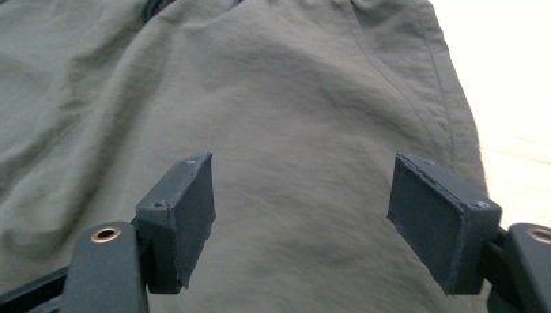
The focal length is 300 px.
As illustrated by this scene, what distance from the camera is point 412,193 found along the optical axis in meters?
0.09

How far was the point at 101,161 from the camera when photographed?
187 millimetres

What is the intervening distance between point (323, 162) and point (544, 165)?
11.4cm

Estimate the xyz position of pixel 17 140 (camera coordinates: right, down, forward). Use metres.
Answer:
(-0.181, -0.011, 0.208)

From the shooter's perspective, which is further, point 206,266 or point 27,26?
point 27,26

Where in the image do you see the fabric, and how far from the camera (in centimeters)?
(283, 100), 20.1 centimeters

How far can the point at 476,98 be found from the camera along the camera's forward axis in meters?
0.18

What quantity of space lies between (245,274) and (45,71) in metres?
0.24

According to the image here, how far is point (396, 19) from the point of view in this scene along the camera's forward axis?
0.673 feet

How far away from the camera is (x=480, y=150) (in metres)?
0.16

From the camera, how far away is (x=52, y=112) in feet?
0.66

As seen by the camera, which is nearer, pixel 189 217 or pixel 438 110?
pixel 189 217

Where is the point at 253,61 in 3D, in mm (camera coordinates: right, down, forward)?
(-16, -69, 214)

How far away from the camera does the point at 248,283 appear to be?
14.2 cm

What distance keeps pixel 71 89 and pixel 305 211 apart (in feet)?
0.61

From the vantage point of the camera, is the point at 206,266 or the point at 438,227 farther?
the point at 206,266

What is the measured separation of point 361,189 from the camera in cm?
15.9

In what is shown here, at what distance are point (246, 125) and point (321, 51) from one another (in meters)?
0.08
